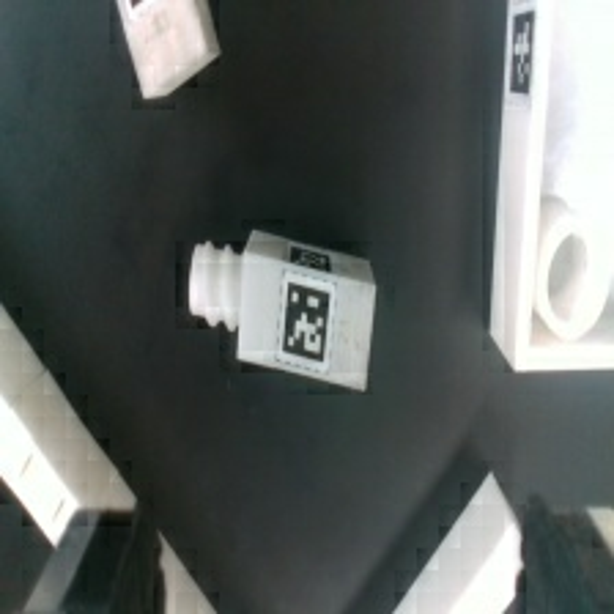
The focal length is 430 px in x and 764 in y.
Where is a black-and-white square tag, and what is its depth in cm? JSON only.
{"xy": [308, 302], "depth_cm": 20.1}
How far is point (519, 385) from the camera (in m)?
0.239
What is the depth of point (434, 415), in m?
0.242
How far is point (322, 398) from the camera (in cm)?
24.0
